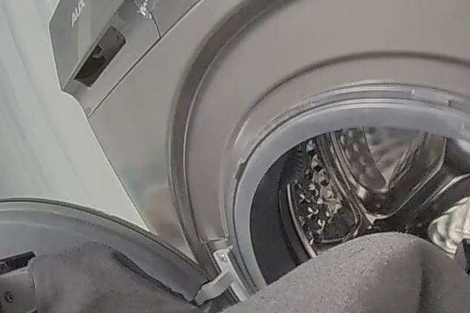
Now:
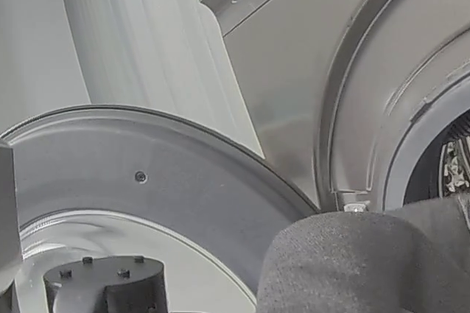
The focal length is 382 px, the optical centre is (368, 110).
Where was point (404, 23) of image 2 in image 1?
[214, 100]
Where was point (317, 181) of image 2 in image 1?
[187, 236]
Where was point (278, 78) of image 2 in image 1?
[136, 152]
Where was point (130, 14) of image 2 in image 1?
[15, 83]
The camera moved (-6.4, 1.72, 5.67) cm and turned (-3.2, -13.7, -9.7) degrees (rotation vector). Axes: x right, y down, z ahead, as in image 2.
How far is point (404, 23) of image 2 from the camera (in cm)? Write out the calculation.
Match in image 1: (214, 100)
Lens distortion: too large to triangulate
Depth by eye: about 22.9 cm
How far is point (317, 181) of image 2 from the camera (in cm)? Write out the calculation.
Match in image 1: (187, 236)
Lens distortion: too large to triangulate
Depth by eye: about 33.4 cm
